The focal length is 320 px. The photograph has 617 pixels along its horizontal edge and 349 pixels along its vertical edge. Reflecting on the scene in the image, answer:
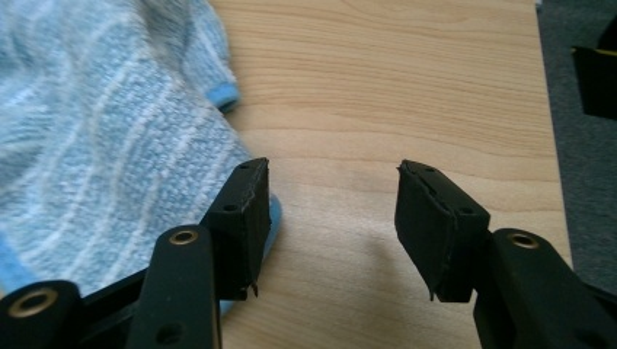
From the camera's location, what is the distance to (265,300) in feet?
0.363

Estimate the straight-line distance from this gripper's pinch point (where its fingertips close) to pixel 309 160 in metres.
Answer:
0.032

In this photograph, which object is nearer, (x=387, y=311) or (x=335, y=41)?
(x=387, y=311)

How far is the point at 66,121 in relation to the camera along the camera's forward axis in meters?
0.142

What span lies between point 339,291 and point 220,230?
58mm

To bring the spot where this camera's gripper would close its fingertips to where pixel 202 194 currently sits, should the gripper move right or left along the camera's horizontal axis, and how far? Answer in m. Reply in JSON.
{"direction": "left", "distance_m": 0.042}

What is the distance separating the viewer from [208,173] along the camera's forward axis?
0.337 ft

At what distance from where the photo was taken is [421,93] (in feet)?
0.520

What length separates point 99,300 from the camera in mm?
62

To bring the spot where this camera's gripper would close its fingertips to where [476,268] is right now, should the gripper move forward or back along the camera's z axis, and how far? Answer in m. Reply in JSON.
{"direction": "back", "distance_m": 0.041}

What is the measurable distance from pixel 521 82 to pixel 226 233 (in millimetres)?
168

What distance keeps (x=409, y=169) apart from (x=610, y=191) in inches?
38.94

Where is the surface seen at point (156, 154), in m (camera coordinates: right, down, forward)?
(-0.057, -0.007, 0.119)

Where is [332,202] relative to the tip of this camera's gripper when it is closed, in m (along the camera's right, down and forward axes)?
(0.001, 0.005, 0.017)

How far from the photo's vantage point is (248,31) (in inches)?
7.46

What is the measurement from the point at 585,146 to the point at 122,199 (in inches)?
43.01

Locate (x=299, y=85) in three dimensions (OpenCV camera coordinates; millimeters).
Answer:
(-5, -46, 165)

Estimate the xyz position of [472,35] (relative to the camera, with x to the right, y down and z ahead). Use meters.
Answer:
(0.095, -0.080, 0.181)

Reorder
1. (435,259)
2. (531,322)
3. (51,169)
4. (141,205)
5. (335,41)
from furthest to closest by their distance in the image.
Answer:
(335,41) → (51,169) → (141,205) → (435,259) → (531,322)

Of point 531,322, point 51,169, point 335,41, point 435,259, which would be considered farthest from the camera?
point 335,41

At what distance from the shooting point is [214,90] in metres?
0.142

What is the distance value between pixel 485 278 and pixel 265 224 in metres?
0.056

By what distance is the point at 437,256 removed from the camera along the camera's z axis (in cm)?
7.4

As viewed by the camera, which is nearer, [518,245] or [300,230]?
[518,245]

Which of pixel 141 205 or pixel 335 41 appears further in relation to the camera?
pixel 335 41

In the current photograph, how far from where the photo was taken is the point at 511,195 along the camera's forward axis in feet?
0.421
